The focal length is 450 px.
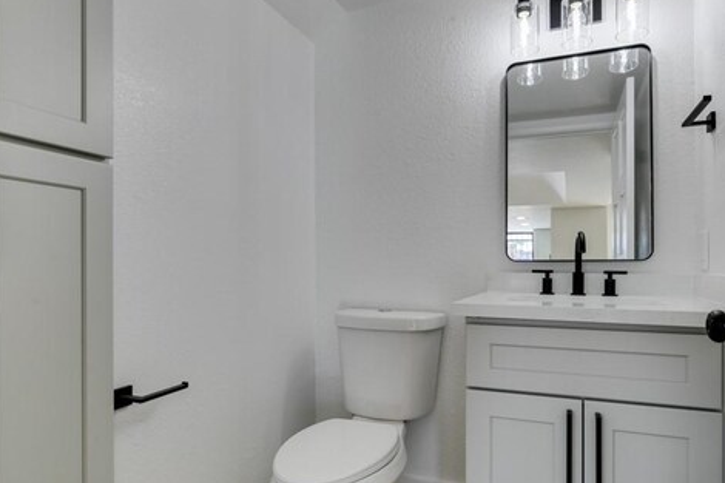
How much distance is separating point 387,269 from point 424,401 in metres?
0.57

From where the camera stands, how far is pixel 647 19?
1524mm

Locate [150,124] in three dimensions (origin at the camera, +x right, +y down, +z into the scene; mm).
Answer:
(-592, -330, 1366)

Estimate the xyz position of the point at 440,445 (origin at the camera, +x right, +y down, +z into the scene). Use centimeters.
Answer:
(33, 85, 181)

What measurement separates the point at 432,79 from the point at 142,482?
1732 millimetres

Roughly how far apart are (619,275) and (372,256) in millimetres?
993

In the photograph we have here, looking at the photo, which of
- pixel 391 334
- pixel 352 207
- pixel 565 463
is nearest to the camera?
pixel 565 463

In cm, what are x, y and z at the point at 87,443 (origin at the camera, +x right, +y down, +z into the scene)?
(-57, 43, 100)

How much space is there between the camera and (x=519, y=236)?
1.70 metres

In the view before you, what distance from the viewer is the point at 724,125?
1164mm

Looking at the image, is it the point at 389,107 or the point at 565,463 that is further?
the point at 389,107

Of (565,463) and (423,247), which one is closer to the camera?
(565,463)

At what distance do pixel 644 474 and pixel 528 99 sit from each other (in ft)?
4.37

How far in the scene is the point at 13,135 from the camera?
2.90ft

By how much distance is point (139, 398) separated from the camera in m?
1.20

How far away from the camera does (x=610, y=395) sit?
1.10m

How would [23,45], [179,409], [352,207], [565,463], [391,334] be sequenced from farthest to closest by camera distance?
[352,207], [391,334], [179,409], [565,463], [23,45]

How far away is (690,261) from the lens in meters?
1.44

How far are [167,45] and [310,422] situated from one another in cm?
156

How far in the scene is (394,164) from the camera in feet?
6.39

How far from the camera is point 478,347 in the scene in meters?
1.26

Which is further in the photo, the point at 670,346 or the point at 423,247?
the point at 423,247

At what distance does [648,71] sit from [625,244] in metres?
0.63
